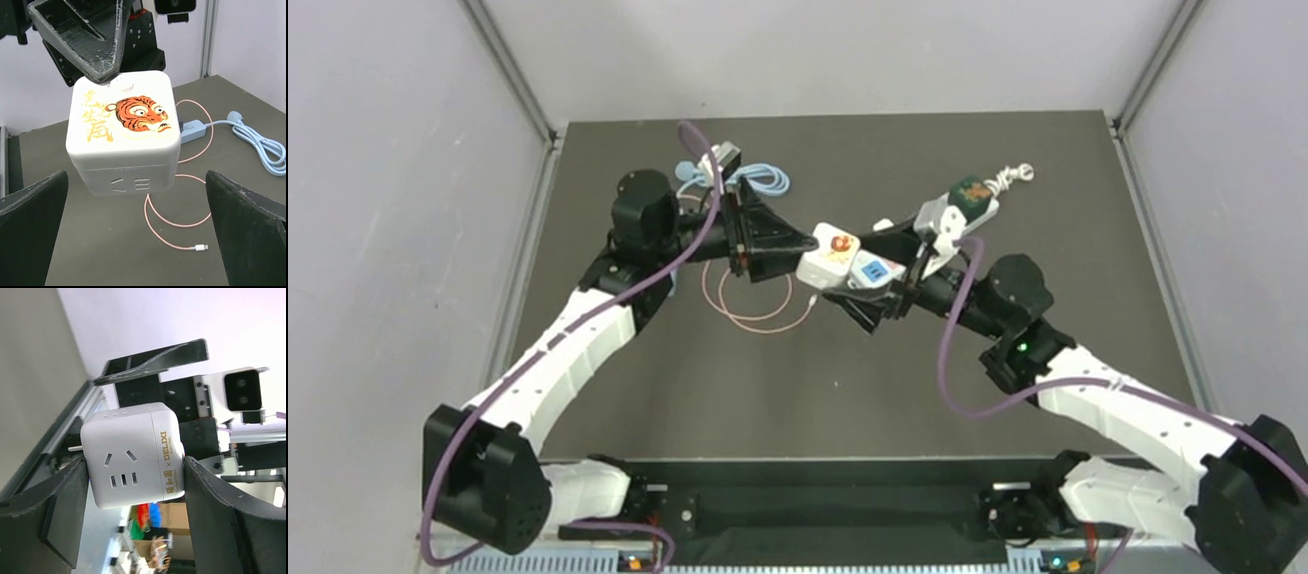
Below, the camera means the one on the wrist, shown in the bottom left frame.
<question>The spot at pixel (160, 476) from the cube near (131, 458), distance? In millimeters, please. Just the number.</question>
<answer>20</answer>
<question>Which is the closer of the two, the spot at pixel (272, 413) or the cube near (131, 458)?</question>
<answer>cube near (131, 458)</answer>
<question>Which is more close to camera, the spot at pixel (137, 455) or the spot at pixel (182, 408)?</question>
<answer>spot at pixel (137, 455)</answer>
